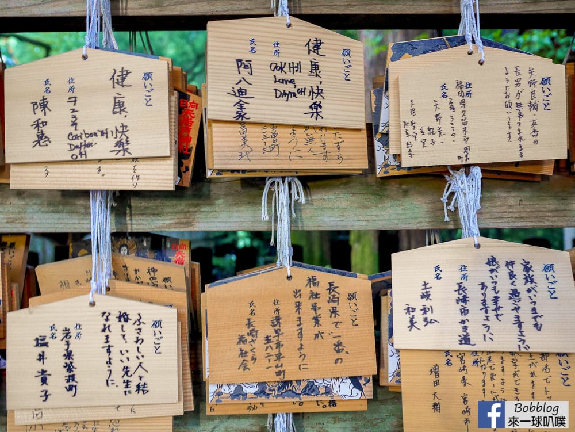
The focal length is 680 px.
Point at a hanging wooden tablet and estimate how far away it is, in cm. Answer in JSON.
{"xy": [90, 354], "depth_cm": 56.0}
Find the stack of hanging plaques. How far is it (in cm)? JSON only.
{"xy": [468, 110], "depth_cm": 56.2}
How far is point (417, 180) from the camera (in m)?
0.607
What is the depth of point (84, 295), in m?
0.564
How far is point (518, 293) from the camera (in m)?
0.564
